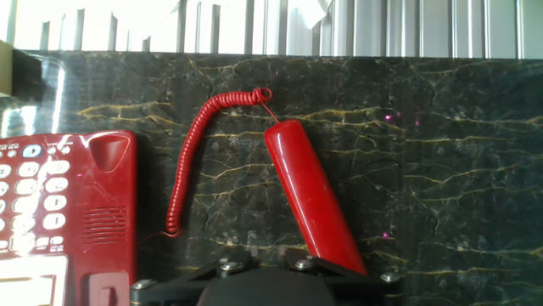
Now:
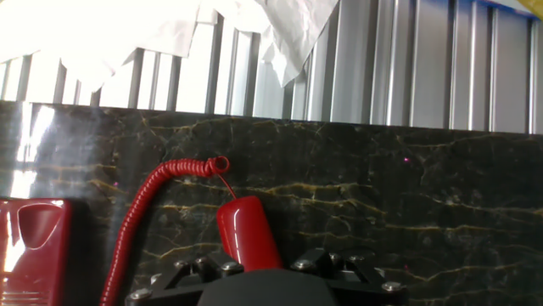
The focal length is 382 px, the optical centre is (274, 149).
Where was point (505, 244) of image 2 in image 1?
[504, 149]
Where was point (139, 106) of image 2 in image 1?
[186, 50]
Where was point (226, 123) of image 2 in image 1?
[263, 62]
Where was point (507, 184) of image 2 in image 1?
[503, 101]
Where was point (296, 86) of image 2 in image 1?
[322, 27]
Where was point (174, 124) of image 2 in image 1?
[218, 64]
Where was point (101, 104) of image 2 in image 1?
[151, 49]
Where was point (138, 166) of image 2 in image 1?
[190, 102]
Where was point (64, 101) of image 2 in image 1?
[117, 48]
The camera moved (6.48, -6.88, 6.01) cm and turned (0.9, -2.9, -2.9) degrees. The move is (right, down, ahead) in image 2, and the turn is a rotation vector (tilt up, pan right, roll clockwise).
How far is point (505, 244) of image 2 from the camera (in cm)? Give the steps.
In image 1: (504, 149)
Lens distortion: small
Corrected for the turn = (504, 149) rotated by (-0.9, 2.9, 2.9) degrees = (531, 168)
Shift in y = 168 - 244 = -76 px
Pixels from centre = 168 - 149 = 19 px
Depth = (focal length · move down - pixels from centre · move ahead) / shift = (382 · (-6.88) - 19 · 6.01) / (-76) = (-2628.16 - 114.19) / (-76) = -2742.35 / (-76) = 36.1 cm
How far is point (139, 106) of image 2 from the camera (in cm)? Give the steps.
In image 1: (186, 50)
Lens distortion: small
Corrected for the turn = (186, 50) rotated by (-0.9, 2.9, 2.9) degrees = (211, 54)
Shift in x = 211 - 139 = 72 px
Pixels from centre = 211 - 274 = -63 px
Depth = (focal length · move right - pixels from centre · move ahead) / shift = (382 · 6.48 - (-63) · 6.01) / 72 = (2475.36 - (-378.63)) / 72 = 2853.99 / 72 = 39.6 cm
